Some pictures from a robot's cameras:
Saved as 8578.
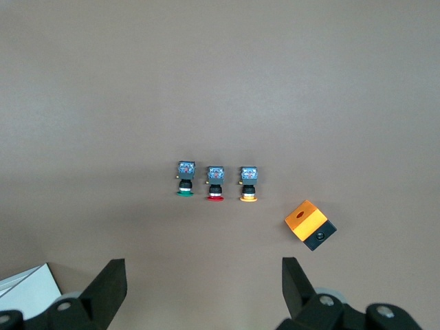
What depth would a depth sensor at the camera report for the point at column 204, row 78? about 58.9 centimeters
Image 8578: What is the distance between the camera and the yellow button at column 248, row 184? about 59.8 centimeters
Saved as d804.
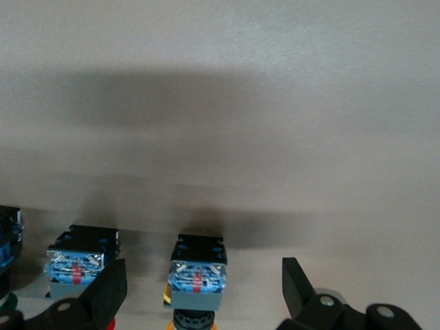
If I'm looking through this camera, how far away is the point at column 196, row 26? about 14.6 centimeters
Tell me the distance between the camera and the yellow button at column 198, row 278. about 16.6 centimeters
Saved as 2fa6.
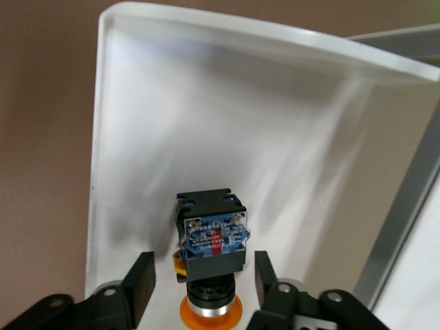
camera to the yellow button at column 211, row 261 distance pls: about 15.3 centimeters
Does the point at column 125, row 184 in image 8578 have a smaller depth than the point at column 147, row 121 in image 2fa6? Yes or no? no
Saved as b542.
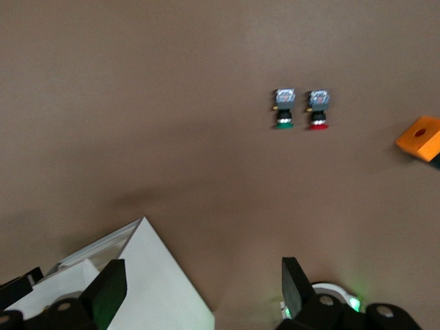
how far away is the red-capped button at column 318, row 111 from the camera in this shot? about 53.1 centimeters
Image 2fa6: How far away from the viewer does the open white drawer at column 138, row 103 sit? about 13.8 centimeters
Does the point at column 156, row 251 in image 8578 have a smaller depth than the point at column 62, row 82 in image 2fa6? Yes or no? no
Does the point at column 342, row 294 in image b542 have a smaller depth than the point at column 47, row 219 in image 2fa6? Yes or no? no
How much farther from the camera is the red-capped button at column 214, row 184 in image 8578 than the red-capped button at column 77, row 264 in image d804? 43.7 centimeters
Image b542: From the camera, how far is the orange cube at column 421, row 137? about 50.8 centimeters
